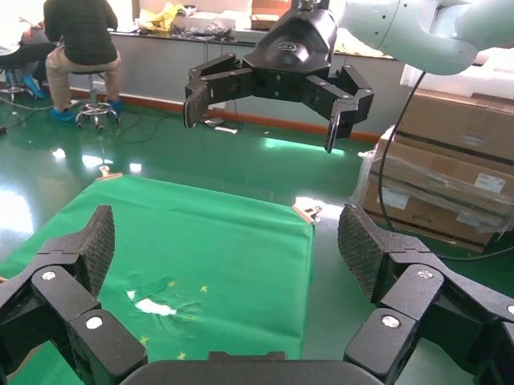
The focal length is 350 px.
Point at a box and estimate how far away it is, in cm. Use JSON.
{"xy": [484, 131], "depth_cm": 150.9}
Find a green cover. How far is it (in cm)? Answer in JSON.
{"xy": [215, 248], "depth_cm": 73.7}
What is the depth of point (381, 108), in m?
2.77
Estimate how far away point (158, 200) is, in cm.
87.9
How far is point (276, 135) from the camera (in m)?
3.14
